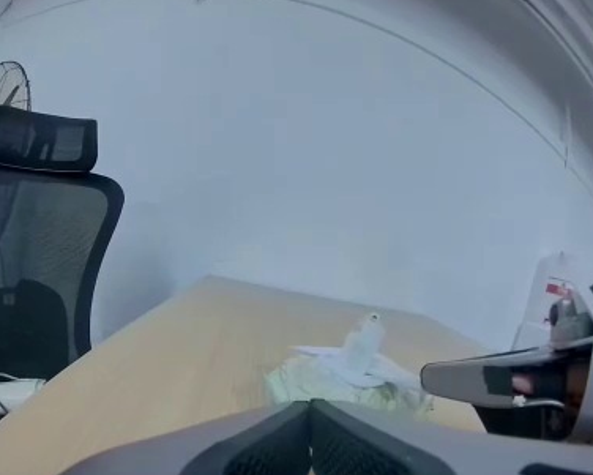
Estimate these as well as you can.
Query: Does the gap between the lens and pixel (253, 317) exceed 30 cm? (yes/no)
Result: yes
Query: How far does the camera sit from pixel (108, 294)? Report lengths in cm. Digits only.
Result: 82.5
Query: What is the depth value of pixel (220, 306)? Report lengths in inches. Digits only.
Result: 19.6
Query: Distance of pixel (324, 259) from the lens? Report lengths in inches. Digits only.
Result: 37.0
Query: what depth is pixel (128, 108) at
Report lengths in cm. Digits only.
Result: 86.3
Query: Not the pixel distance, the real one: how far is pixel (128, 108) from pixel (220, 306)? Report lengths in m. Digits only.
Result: 0.954
